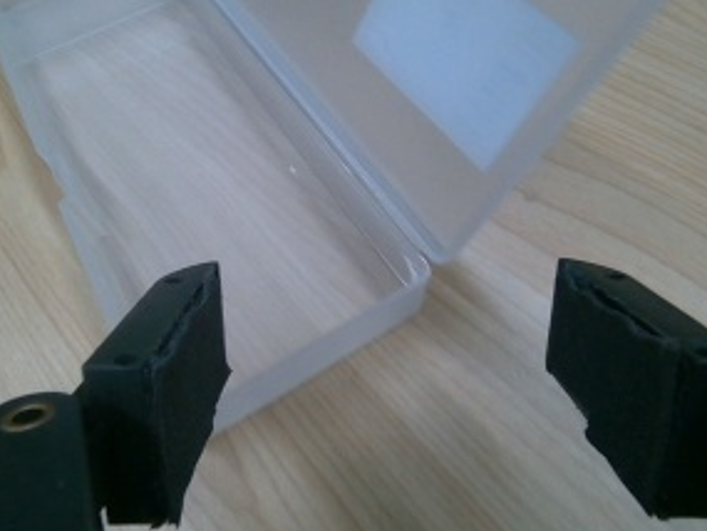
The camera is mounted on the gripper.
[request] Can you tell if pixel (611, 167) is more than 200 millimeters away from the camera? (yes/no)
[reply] No
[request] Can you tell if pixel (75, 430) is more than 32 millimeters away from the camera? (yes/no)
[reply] Yes
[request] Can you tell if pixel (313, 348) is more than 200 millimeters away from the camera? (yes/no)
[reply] No
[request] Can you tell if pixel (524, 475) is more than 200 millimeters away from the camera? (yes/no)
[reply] No
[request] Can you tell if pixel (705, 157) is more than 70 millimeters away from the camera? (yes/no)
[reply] Yes
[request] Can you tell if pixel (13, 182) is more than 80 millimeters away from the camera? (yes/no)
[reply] Yes
